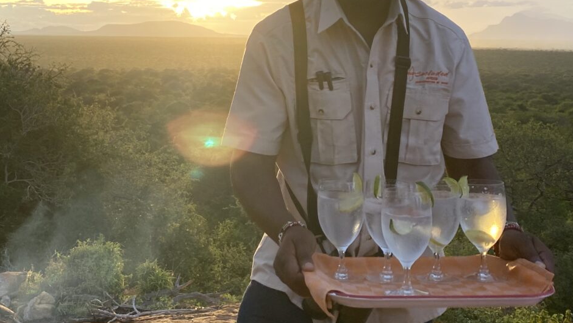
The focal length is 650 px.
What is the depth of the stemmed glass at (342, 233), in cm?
190.3
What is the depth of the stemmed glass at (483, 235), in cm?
202.7
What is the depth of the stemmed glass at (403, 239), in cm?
186.5
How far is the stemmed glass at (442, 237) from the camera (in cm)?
200.0
